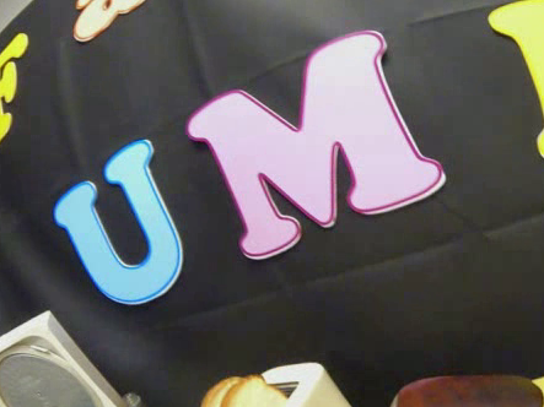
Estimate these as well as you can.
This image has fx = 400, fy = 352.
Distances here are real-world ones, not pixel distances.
<question>Compute the norm of the vector from the spot at column 399, row 197 to the spot at column 107, row 209.</question>
<answer>0.589 meters</answer>
<question>The spot at column 302, row 270 and the spot at column 107, row 209: which one is nearer to the camera?</question>
<answer>the spot at column 302, row 270</answer>
<question>Depth reading at the spot at column 399, row 197?</question>
<answer>0.564 meters</answer>
